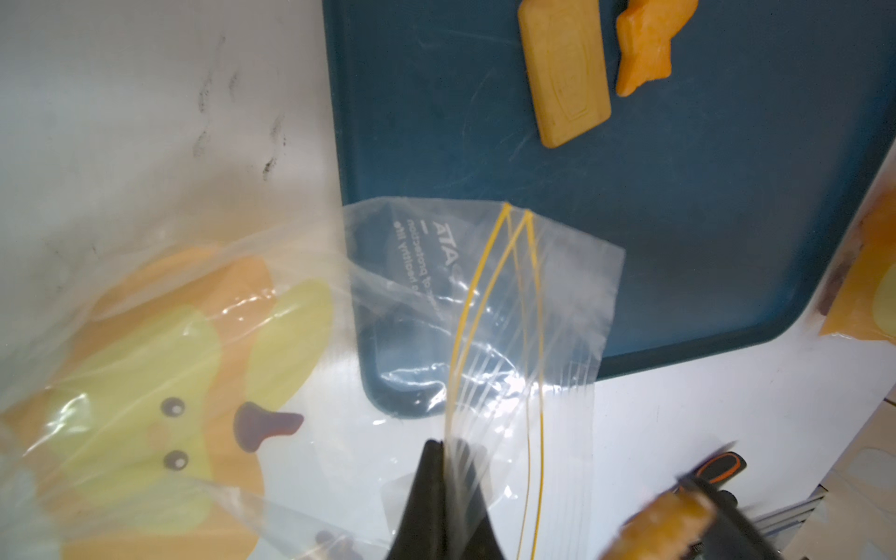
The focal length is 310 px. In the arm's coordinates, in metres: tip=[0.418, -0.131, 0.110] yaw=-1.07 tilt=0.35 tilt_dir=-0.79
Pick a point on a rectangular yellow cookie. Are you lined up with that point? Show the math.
Rectangular yellow cookie: pixel (558, 24)
Spot straight below the gripper: (394, 318)
Offset right in the image ≈ 0.074 m
Offset up in the image ≈ 0.126 m
Image right, in the arm's axes = (cos(yaw), sin(yaw)) = (cos(-1.07), sin(-1.07)) = (0.480, -0.877)
Image up, in the arm's axes = (-sin(yaw), cos(yaw)) = (0.877, 0.480)
Move = offset right × image right + offset up × image up = 0.074 × (0.480, -0.877) + 0.126 × (0.877, 0.480) = (0.146, -0.004) m
Goal = tip + move = (0.418, -0.131) + (0.146, -0.004) = (0.564, -0.135) m
Distance to move = √(0.146² + (-0.004)²) = 0.146 m
Lined up (within 0.02 m)? 0.146 ≥ 0.02, so no
